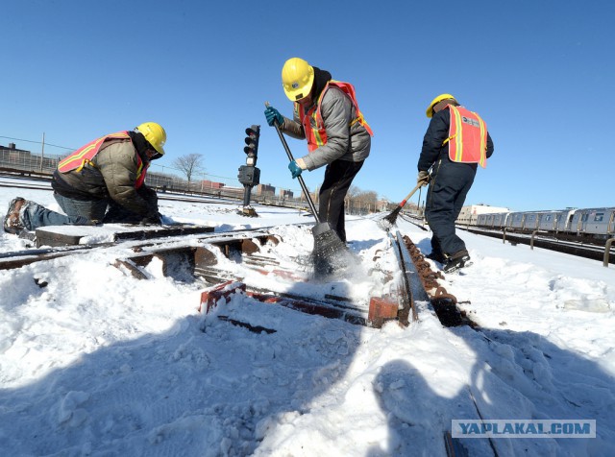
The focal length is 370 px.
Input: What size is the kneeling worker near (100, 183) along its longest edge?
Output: 1.54 m.
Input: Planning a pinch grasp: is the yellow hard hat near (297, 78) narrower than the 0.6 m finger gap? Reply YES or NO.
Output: YES.
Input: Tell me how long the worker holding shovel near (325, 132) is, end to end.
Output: 1.44 m.
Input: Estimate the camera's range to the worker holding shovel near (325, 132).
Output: 2.95 m.
